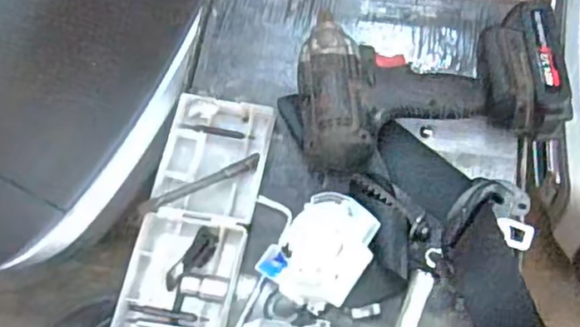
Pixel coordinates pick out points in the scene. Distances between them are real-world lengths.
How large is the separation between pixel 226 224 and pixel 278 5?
0.23 metres

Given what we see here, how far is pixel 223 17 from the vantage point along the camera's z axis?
649 mm

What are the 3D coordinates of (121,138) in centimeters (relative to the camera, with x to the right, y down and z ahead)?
(-27.3, -4.5, 113.2)

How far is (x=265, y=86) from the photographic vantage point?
0.61 metres

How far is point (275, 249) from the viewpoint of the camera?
21.27 inches

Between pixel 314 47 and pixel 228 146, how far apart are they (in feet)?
0.40

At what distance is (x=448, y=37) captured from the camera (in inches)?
23.58

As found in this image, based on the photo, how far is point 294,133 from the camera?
0.60 metres

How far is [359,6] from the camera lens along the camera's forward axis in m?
0.63

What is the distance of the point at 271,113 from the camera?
59.2 centimetres

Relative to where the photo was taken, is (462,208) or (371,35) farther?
(371,35)

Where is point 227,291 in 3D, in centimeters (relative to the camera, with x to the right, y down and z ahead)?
(-4.7, 10.4, 54.3)

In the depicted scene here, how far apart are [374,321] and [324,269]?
0.07 metres

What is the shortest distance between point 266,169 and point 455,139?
0.577 feet

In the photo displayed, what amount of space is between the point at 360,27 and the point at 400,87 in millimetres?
107

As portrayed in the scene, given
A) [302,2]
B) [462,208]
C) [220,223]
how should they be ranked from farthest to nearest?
[302,2] > [220,223] > [462,208]

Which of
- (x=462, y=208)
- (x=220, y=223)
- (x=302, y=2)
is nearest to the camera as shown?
(x=462, y=208)

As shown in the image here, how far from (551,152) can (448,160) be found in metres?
0.65

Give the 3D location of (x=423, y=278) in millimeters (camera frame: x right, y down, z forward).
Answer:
(112, 95, 516)

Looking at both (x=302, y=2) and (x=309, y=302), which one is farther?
(x=302, y=2)

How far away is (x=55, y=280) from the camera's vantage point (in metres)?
1.47

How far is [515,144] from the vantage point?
552mm
